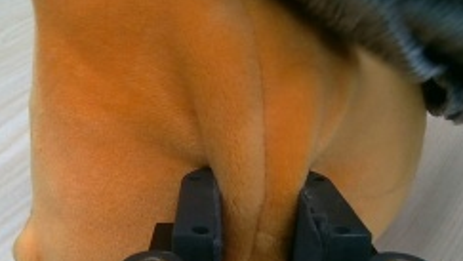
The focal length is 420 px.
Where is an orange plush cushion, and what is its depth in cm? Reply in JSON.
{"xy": [193, 79], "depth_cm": 8.7}
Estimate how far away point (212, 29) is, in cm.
8.3
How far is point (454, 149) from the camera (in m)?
0.215
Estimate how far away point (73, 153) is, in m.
0.097
